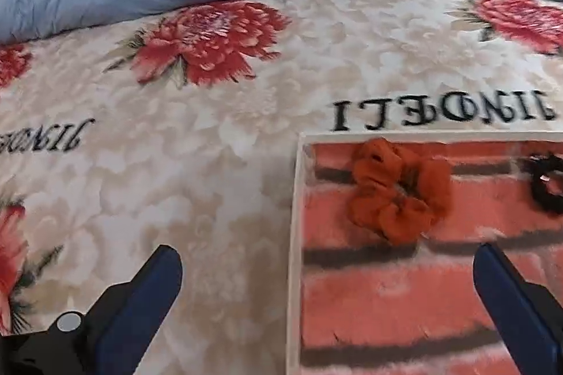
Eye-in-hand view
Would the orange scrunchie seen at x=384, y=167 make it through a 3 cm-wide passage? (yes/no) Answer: no
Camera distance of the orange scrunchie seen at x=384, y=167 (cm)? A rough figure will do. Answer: 27 cm
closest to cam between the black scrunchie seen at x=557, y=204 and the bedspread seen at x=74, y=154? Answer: the black scrunchie
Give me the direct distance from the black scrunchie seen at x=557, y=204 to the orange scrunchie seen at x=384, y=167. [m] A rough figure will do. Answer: 0.17 m
